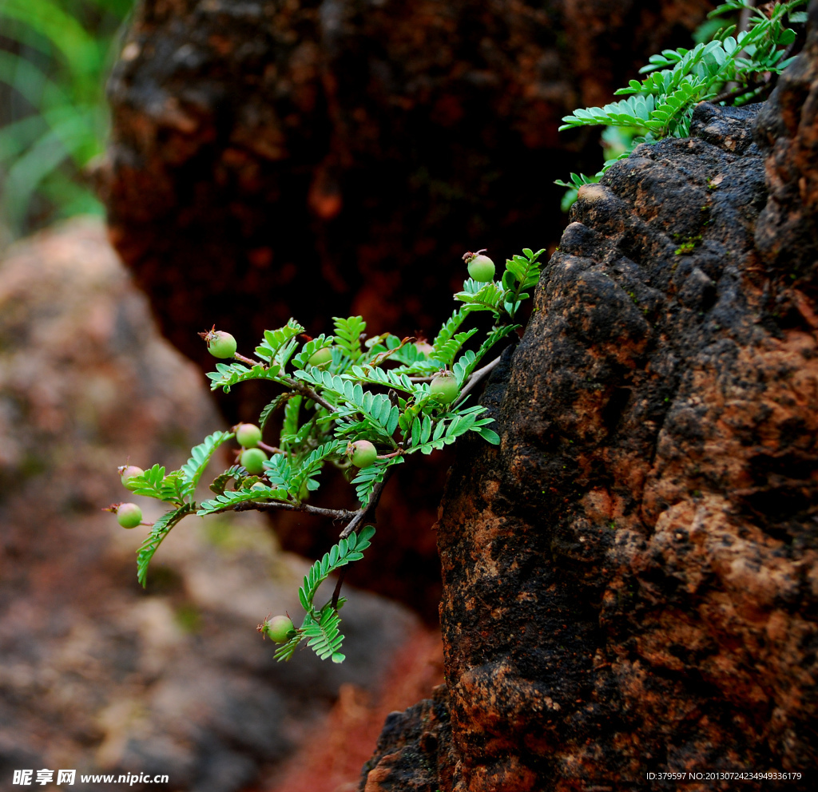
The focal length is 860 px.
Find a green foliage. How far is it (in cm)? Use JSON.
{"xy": [343, 418], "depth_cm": 22.7}
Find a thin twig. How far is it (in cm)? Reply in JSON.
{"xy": [355, 523], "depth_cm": 21.5}
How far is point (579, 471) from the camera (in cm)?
19.8
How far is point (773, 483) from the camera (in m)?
0.172
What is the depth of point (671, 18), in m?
0.312
